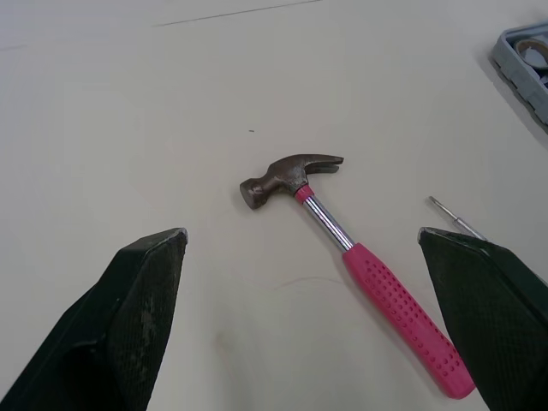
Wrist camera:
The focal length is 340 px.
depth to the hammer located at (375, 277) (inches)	8
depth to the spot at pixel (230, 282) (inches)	8
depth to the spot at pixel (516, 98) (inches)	12
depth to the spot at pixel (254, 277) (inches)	8
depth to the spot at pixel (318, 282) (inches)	9
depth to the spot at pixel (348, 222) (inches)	9
